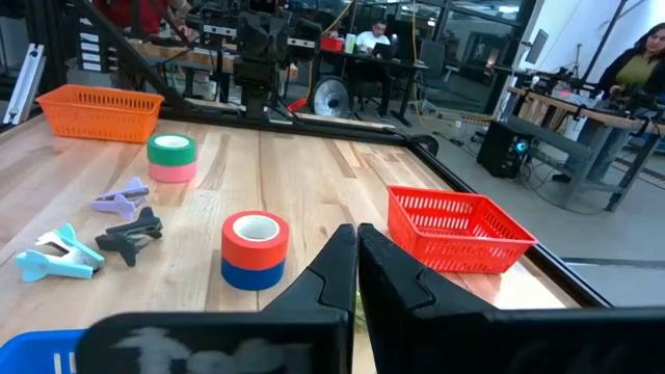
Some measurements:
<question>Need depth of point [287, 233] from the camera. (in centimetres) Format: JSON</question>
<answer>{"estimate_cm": 32}</answer>
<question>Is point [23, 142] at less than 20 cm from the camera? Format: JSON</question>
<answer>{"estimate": false}</answer>
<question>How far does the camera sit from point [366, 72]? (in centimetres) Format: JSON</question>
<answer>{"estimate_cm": 422}</answer>
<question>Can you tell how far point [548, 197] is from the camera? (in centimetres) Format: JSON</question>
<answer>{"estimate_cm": 316}</answer>
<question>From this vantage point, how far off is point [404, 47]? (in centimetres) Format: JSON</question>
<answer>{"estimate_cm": 426}</answer>
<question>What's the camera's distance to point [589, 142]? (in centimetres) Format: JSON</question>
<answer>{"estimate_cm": 287}</answer>
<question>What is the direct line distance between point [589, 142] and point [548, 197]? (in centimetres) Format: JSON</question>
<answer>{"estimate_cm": 59}</answer>
